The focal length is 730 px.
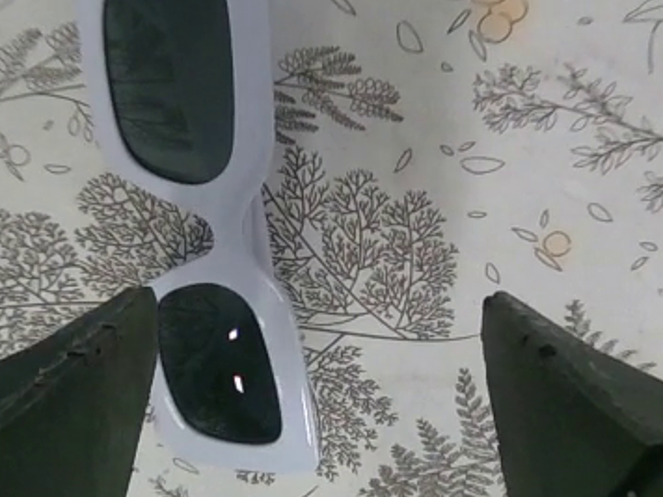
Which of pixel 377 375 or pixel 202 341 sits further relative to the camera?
pixel 377 375

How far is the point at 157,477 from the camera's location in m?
0.23

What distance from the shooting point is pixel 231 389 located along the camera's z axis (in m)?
0.20

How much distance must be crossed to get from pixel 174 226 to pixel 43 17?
0.06 m

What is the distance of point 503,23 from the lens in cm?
17.9

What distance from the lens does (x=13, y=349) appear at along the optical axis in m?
0.21

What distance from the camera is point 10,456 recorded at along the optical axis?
81 mm

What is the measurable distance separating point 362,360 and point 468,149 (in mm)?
69

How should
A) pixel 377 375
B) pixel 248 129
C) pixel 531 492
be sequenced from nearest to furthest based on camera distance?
pixel 531 492 → pixel 248 129 → pixel 377 375

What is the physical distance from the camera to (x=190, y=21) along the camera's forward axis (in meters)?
0.16

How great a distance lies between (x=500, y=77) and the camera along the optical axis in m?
0.18

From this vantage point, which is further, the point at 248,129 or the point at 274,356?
the point at 274,356

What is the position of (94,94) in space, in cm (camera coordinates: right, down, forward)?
(-5.9, -3.8, 17.7)

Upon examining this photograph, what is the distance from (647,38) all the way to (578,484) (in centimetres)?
13.0

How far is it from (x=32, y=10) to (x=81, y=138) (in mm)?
34

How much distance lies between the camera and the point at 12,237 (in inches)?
7.84

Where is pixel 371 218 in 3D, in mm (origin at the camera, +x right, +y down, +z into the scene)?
(11, -8, 199)

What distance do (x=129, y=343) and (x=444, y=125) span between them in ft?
0.33

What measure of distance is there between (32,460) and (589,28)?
15.9cm

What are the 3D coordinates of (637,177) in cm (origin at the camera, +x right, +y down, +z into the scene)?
(8.3, -1.9, 19.5)

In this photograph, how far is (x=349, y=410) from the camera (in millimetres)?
222

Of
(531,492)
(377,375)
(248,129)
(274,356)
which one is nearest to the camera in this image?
(531,492)

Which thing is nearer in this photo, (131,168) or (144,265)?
(131,168)
